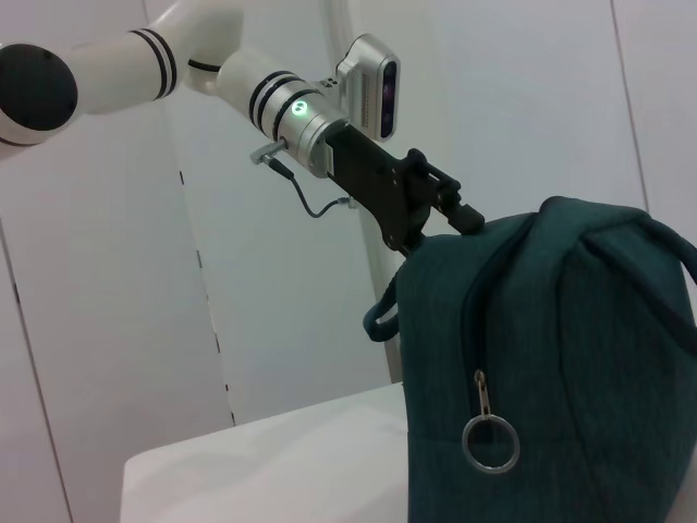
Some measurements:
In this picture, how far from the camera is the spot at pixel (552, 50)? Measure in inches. 28.9 in
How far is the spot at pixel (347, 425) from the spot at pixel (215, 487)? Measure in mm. 167 mm
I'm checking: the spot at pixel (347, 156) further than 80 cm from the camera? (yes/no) no
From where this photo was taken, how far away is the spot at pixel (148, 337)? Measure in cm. 139.9 cm
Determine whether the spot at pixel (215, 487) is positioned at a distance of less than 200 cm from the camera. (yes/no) yes
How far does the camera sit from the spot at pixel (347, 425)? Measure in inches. 29.5 in
